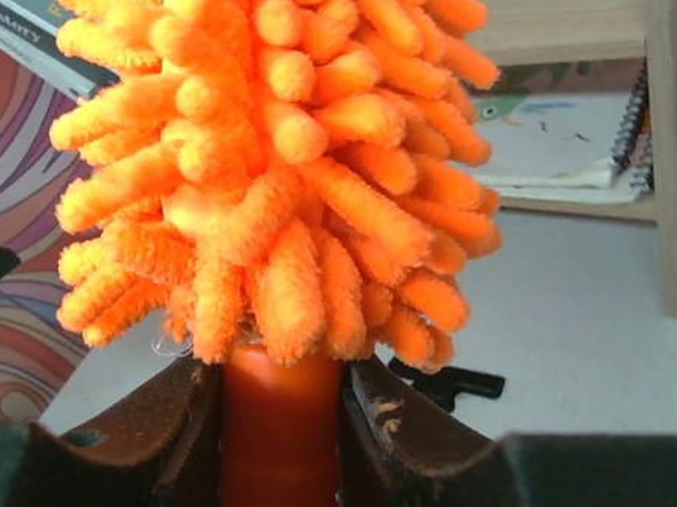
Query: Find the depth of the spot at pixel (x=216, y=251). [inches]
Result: approx. 3.9 in
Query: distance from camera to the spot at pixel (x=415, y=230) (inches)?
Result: approx. 4.1 in
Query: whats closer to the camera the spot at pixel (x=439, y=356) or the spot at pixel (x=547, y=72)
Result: the spot at pixel (x=439, y=356)
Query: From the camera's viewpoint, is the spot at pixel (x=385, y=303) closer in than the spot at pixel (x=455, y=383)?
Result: yes
